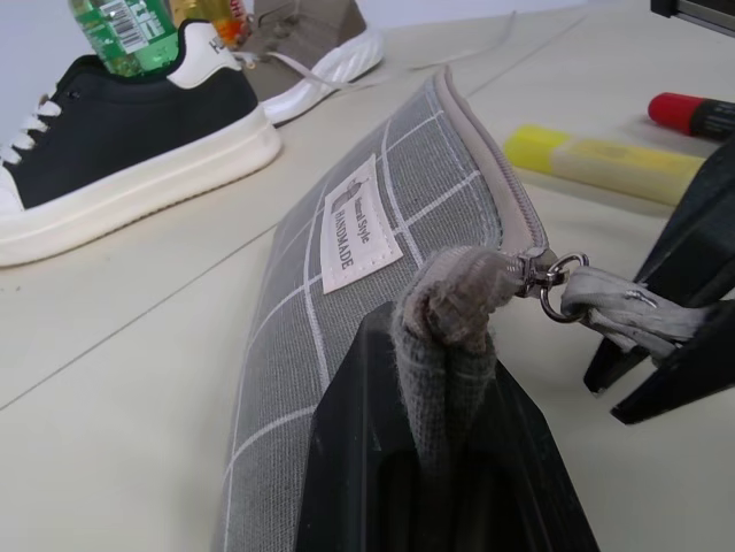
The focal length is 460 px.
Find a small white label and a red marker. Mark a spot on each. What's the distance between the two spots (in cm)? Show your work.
Small white label: at (358, 242), depth: about 12.9 cm
Red marker: at (695, 115), depth: about 23.7 cm
Gap across the image: about 19.2 cm
Depth gap = 23.7 - 12.9 = 10.8 cm
Total distance = sqrt(gap across the image^2 + depth gap^2) = sqrt(19.2^2 + 10.8^2) = 22.0 cm
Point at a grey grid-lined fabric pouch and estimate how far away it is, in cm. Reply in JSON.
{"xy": [450, 190], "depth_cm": 11.7}
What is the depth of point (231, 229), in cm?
29.0
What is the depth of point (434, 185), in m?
0.12
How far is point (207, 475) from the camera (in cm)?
14.5
